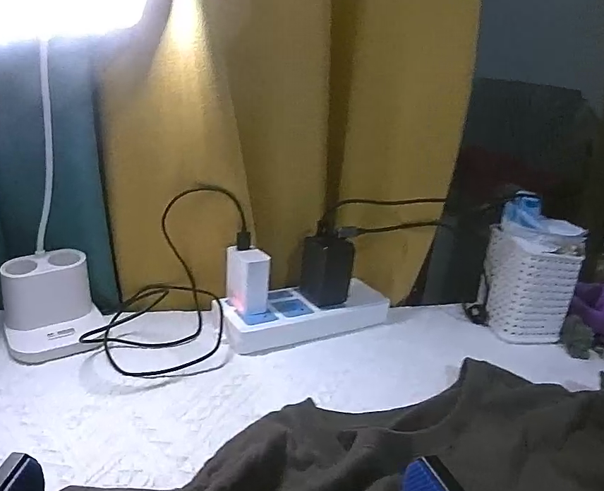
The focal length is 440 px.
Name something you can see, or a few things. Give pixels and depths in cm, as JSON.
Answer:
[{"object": "counter", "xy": [159, 405], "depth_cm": 30.2}, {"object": "lit white desk lamp", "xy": [42, 308], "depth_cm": 35.8}, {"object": "white power strip", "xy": [310, 313], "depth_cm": 42.6}]

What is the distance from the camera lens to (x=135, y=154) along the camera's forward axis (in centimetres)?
38.1

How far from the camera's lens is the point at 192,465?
0.819ft

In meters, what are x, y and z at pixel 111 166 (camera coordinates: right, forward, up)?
(-0.178, 0.385, 0.082)

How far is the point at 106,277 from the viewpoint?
0.422 metres

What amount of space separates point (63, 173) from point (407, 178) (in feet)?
1.118

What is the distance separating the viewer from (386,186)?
456mm

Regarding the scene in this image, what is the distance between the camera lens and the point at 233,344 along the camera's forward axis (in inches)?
15.34

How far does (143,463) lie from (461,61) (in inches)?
17.21

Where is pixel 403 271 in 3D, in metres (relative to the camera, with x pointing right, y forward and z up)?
(0.121, 0.504, -0.027)

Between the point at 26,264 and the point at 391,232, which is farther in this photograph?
the point at 391,232

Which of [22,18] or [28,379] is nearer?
[22,18]

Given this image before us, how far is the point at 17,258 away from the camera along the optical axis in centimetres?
36.7

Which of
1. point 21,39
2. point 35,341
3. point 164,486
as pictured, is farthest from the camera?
point 35,341

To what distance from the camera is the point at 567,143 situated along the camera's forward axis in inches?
29.86

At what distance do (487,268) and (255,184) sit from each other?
299 mm

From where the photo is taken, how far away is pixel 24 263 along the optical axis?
0.366 meters

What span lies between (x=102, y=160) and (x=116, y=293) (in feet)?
0.485
